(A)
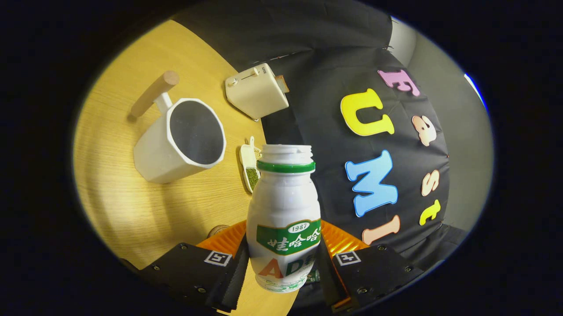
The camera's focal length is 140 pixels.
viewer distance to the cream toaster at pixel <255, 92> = 355 mm
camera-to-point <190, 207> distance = 172 mm
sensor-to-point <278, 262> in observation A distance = 79 mm
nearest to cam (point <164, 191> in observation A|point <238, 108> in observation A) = Point <164, 191> in observation A
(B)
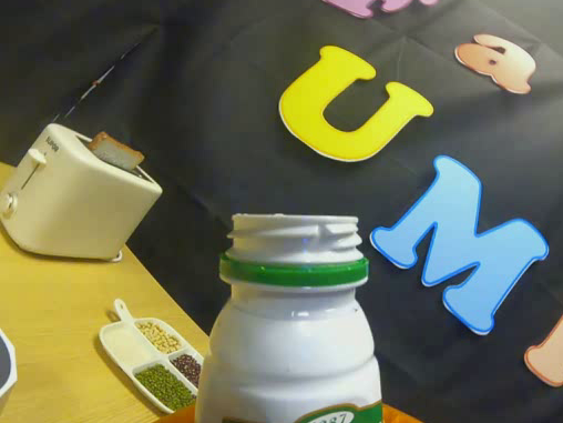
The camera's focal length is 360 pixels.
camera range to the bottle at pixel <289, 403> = 72 mm
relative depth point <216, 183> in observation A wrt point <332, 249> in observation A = 170 mm
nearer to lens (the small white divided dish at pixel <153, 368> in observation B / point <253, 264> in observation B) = Point <253, 264> in observation B
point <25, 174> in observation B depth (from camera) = 390 mm
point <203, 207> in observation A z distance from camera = 196 mm
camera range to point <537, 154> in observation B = 659 mm
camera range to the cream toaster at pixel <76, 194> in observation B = 404 mm
